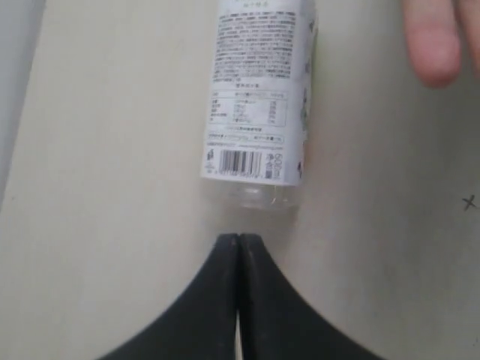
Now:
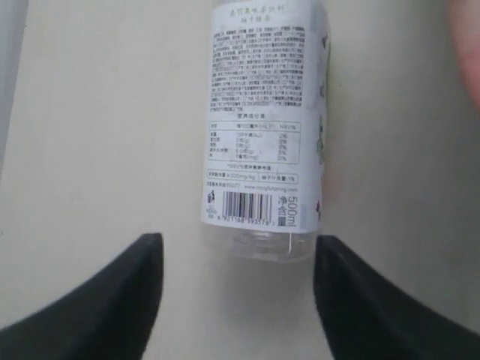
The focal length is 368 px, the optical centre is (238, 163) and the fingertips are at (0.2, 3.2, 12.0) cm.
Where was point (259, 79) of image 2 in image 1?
[255, 55]
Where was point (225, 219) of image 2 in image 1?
[221, 173]
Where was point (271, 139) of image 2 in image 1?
[263, 106]
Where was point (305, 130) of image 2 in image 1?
[291, 98]
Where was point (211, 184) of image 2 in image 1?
[210, 144]
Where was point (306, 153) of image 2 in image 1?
[291, 118]
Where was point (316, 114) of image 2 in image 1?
[302, 86]
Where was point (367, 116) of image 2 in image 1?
[346, 94]
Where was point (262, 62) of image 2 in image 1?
[259, 40]
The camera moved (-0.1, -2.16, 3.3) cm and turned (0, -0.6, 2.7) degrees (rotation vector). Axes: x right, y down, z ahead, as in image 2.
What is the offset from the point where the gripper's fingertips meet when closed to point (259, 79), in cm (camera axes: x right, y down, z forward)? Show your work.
Match in image 1: (255, 55)
Lens distortion: small
Corrected for the turn = (255, 55) rotated by (0, 0.6, -2.7) degrees = (254, 54)
Disparity in y = 54 − 79 = -25 px
Pixels from centre = 54 − 163 = -109 px
Depth = (focal length × move down − pixels from centre × move ahead) / disparity = (368 × (-2.16) − (-109) × 3.3) / (-25) = (-794.88 − (-359.7)) / (-25) = -435.18 / (-25) = 17.4 cm
Right of the camera = (x − centre x) × depth / focal length = (259 − 238) × 17.4 / 368 = 1.0 cm
Down from the camera = (y − centre y) × depth / focal length = (79 − 163) × 17.4 / 368 = -4.0 cm
From the fingertips = (right, down, depth) − fingertips = (1.0, -4.0, 17.4) − (0.2, 3.2, 12.0) = (0.8, -7.2, 5.4) cm
Between the fingers? no
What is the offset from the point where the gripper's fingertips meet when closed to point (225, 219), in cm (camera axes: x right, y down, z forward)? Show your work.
Match in image 1: (221, 173)
Lens distortion: small
Corrected for the turn = (221, 173) rotated by (0, 0.6, -2.7) degrees = (225, 174)
Disparity in y = 174 − 219 = -45 px
Pixels from centre = 174 − 163 = 11 px
Depth = (focal length × move down − pixels from centre × move ahead) / disparity = (368 × (-2.16) − 11 × 3.3) / (-45) = (-794.88 − 36.3) / (-45) = -831.18 / (-45) = 18.5 cm
Right of the camera = (x − centre x) × depth / focal length = (225 − 238) × 18.5 / 368 = -0.7 cm
Down from the camera = (y − centre y) × depth / focal length = (219 − 163) × 18.5 / 368 = 2.8 cm
From the fingertips = (right, down, depth) − fingertips = (-0.7, 2.8, 18.5) − (0.2, 3.2, 12.0) = (-0.9, -0.4, 6.5) cm
Between the fingers? no
